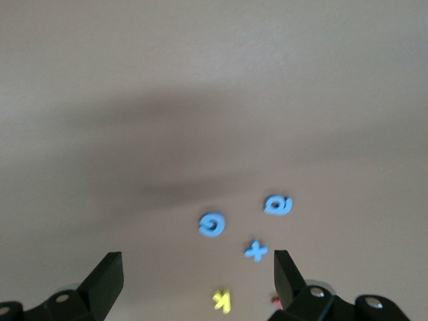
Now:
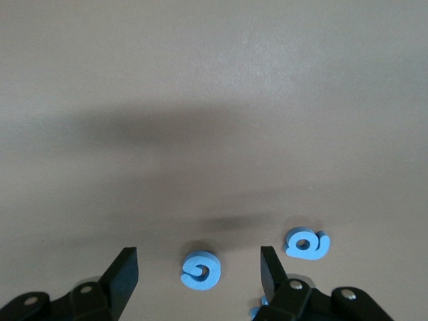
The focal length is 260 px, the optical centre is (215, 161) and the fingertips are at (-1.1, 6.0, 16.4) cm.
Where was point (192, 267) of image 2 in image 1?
[206, 223]
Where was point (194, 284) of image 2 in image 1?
[208, 233]
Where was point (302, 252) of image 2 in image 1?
[274, 210]
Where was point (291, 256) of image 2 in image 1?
[267, 213]
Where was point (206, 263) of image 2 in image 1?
[215, 219]
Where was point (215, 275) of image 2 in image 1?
[221, 226]
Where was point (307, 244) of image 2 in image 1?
[278, 205]
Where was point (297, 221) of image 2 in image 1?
[271, 189]
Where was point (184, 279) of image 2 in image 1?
[201, 231]
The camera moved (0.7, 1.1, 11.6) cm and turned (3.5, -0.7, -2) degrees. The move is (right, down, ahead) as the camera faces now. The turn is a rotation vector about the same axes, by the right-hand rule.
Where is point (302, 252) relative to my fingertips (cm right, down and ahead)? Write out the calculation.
Same point in image 1: (274, 210)
Lens distortion: small
Without the rotation = (274, 210) rotated by (-3.5, 0.7, 2) degrees = (276, 229)
Disparity in x = 276 - 302 = -26 px
Pixels from centre = 276 - 215 = 61 px
Depth = (focal length × move right - pixels from centre × move ahead) / disparity = (260 × 0.7 - 61 × 11.6) / (-26) = (182 - 707.6) / (-26) = -525.6 / (-26) = 20.2 cm
Right of the camera = (x - centre x) × depth / focal length = (302 - 215) × 20.2 / 260 = 6.8 cm
Down from the camera = (y - centre y) × depth / focal length = (252 - 161) × 20.2 / 260 = 7.1 cm
Offset = (right, down, depth) - fingertips = (6.8, 7.1, 20.2) - (-1.1, 6.0, 16.4) = (7.9, 1.1, 3.8) cm
Would the fingertips close on that exact spot? no
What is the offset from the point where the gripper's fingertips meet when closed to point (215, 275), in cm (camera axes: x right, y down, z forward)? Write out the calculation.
Same point in image 1: (221, 226)
Lens distortion: small
Without the rotation = (221, 226) rotated by (-3.5, 0.7, 2) degrees = (222, 243)
Disparity in y = 243 - 275 = -32 px
Pixels from centre = 243 - 161 = 82 px
Depth = (focal length × move down - pixels from centre × move ahead) / disparity = (260 × 1.1 - 82 × 11.6) / (-32) = (286 - 951.2) / (-32) = -665.2 / (-32) = 20.8 cm
Right of the camera = (x - centre x) × depth / focal length = (215 - 215) × 20.8 / 260 = 0.0 cm
Down from the camera = (y - centre y) × depth / focal length = (275 - 161) × 20.8 / 260 = 9.1 cm
Offset = (right, down, depth) - fingertips = (0.0, 9.1, 20.8) - (-1.1, 6.0, 16.4) = (1.1, 3.1, 4.4) cm
Would the fingertips close on that exact spot? no
